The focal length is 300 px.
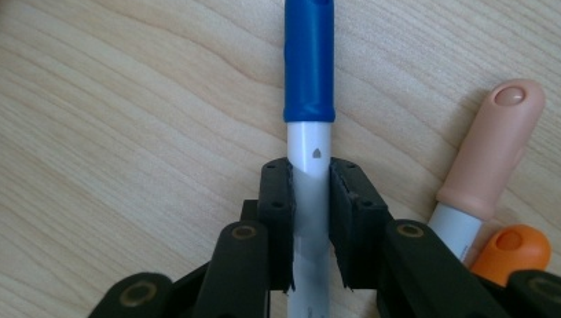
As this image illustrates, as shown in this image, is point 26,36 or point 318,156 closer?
point 318,156

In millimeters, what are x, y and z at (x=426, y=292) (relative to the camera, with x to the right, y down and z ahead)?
(25, 23, 50)

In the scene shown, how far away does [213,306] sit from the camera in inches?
1.92

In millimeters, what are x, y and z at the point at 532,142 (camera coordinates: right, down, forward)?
(93, -6, 108)

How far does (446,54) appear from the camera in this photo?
0.350 ft

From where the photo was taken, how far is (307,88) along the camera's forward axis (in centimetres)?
7.8

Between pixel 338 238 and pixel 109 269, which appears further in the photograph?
pixel 109 269

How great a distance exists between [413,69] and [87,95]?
0.12m

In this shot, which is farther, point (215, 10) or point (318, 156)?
point (215, 10)

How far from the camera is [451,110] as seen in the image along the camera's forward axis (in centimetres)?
10.8

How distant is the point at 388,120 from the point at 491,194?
0.04 meters

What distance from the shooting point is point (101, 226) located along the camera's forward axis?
0.369 feet

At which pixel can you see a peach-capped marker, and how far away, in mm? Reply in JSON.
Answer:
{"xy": [497, 143], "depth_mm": 93}

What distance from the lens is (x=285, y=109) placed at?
8.3 cm

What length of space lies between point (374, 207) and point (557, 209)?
0.302ft

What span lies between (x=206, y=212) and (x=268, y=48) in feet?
0.21

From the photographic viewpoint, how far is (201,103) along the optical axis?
109mm

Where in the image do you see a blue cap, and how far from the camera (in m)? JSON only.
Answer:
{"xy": [310, 58], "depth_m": 0.077}

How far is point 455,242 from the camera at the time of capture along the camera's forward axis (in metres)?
0.10
